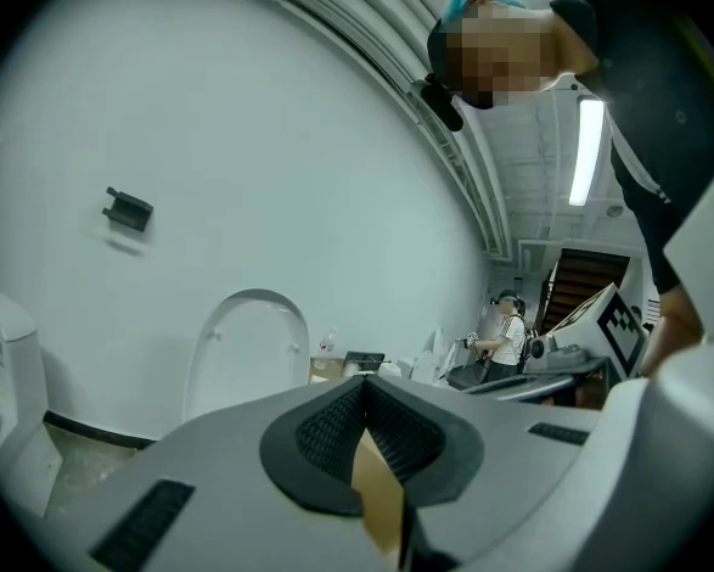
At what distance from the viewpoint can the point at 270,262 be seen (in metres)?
0.735

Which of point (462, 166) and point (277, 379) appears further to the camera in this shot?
point (462, 166)

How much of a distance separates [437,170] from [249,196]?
1.641 metres

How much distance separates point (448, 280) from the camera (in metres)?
1.870

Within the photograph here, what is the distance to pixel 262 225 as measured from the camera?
2.265ft

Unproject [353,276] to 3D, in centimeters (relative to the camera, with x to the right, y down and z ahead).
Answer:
(-2.1, -5.2, 103.4)

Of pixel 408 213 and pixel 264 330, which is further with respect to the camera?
pixel 408 213

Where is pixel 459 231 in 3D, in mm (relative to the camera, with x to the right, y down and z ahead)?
(1194, -636, 1939)

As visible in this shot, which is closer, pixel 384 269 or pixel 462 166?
pixel 384 269

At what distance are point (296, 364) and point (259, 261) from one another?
0.436 metres

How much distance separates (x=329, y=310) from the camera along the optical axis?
95.9cm

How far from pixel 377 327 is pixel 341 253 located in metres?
0.575

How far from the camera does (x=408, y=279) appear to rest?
1.378m

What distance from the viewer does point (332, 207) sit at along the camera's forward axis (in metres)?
0.884

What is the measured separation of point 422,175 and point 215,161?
1.433 metres

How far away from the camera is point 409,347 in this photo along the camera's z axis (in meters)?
1.535

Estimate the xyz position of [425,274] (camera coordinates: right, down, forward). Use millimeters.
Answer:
(590, -101, 1534)

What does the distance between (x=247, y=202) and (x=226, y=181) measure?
11.7 centimetres

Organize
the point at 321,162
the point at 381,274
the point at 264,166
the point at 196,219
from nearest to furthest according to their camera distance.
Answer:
the point at 196,219 < the point at 264,166 < the point at 321,162 < the point at 381,274

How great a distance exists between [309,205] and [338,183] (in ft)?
0.712

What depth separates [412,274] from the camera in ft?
4.622

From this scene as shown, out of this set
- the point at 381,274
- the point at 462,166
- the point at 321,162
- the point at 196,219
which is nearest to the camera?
the point at 196,219

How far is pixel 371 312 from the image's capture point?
1167 mm
